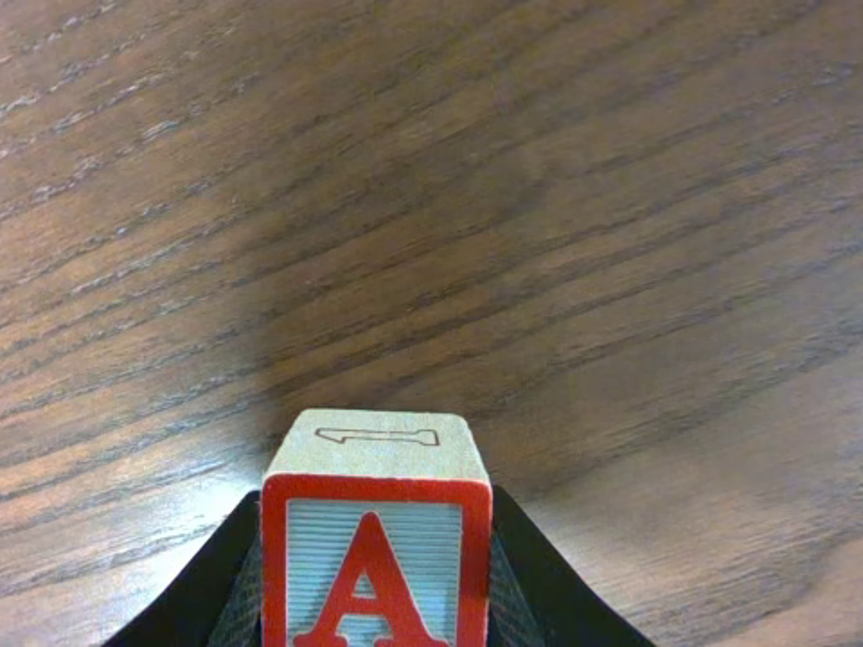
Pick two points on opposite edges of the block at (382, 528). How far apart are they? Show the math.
Real size ≈ 2.9 cm
Edges: (261, 528), (489, 528)
Size in the image = 489 − 261 = 228 px
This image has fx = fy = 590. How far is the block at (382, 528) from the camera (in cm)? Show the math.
Distance = focal length × real size ÷ size in the image = 590 × 2.9 ÷ 228 = 7.5 cm
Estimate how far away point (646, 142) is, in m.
0.095
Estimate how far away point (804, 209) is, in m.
0.094
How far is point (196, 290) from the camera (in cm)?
10.3
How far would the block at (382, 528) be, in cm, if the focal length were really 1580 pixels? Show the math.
Distance = focal length × real size ÷ size in the image = 1580 × 2.9 ÷ 228 = 20.1 cm
